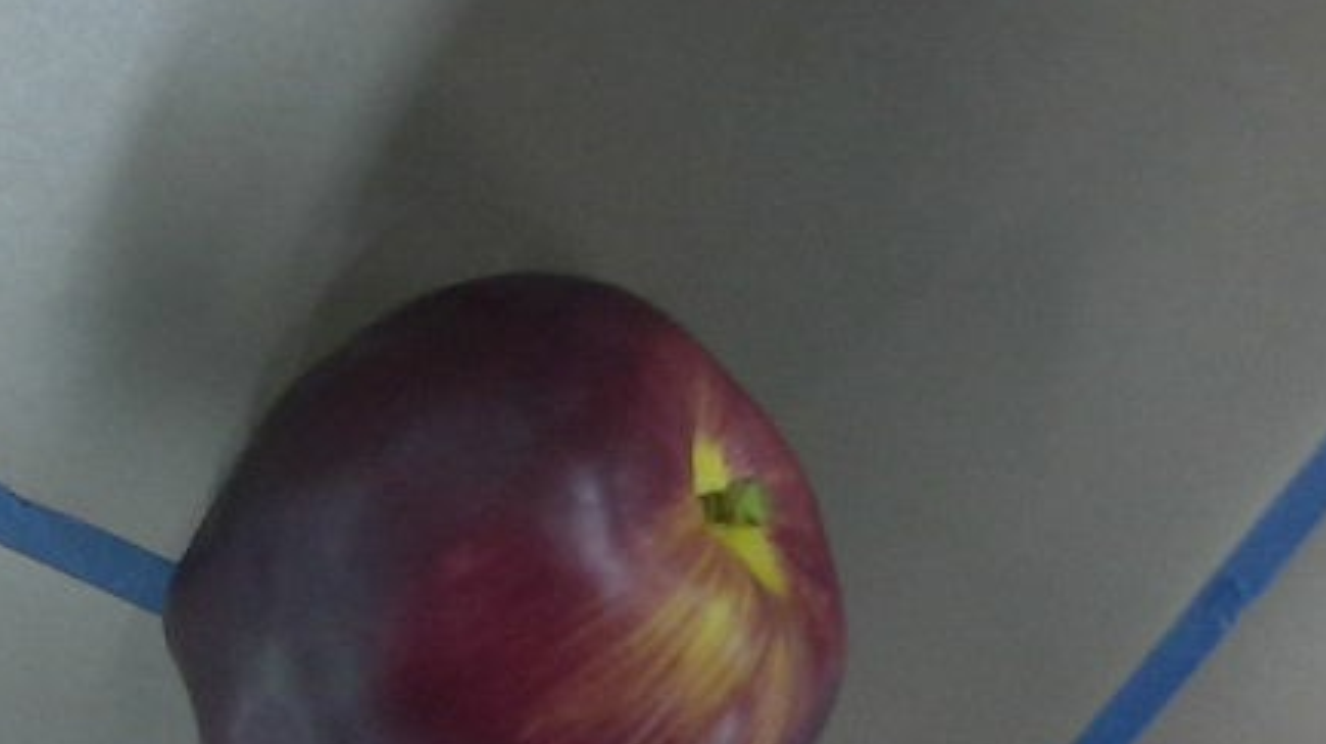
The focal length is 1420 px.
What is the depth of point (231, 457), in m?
0.221
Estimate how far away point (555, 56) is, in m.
0.201
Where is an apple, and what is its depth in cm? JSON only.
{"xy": [506, 613], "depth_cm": 16.2}
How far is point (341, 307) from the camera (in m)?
0.212
